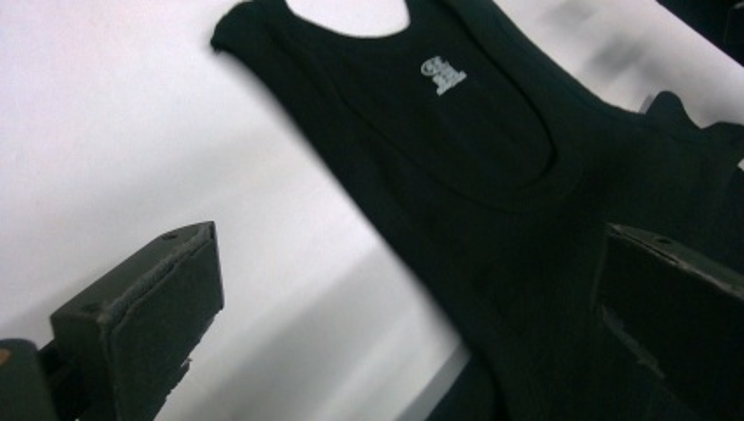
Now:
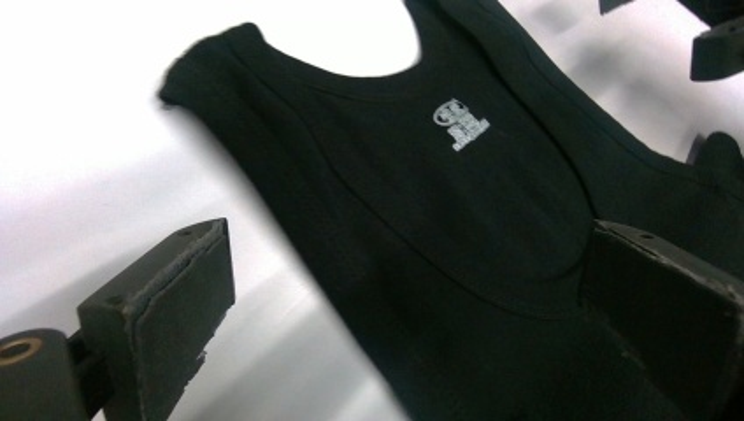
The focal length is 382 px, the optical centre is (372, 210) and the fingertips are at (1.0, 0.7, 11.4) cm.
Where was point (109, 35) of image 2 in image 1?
out of view
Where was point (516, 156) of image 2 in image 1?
[488, 100]
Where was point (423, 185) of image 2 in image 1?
[414, 116]
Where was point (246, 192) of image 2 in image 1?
[284, 117]
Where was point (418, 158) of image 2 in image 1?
[409, 97]
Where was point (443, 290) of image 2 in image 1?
[430, 186]
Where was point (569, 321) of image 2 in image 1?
[529, 216]
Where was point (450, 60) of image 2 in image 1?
[433, 26]
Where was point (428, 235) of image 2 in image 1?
[418, 150]
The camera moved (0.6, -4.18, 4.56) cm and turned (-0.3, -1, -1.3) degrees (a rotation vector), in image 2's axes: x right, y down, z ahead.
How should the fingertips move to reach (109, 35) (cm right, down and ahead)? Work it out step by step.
In image 1: out of view, so can't triangulate
Depth by eye ~ 14.8 cm
Right of the camera ~ -10.3 cm
Down from the camera ~ -6.9 cm
From the fingertips = (right, down, depth) - fingertips = (-10.3, -6.9, 14.8) - (1.0, 0.7, 11.4) = (-11.3, -7.6, 3.4) cm
Between the fingers? no
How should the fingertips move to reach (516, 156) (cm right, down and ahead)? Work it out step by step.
In image 1: (488, 100)
Lens distortion: small
Corrected for the turn = (488, 100) rotated by (0.3, 1, 1.3) degrees = (498, 100)
Disparity in y = 100 - 156 = -56 px
Pixels from centre = 100 - 210 = -110 px
Depth = (focal length * move down - pixels from centre * move ahead) / disparity = (382 * (-4.18) - (-110) * 4.56) / (-56) = (-1596.76 - (-501.6)) / (-56) = -1095.16 / (-56) = 19.6 cm
Right of the camera = (x - centre x) * depth / focal length = (516 - 372) * 19.6 / 382 = 7.4 cm
Down from the camera = (y - centre y) * depth / focal length = (156 - 210) * 19.6 / 382 = -2.8 cm
From the fingertips = (right, down, depth) - fingertips = (7.4, -2.8, 19.6) - (1.0, 0.7, 11.4) = (6.4, -3.5, 8.2) cm
Between the fingers? no
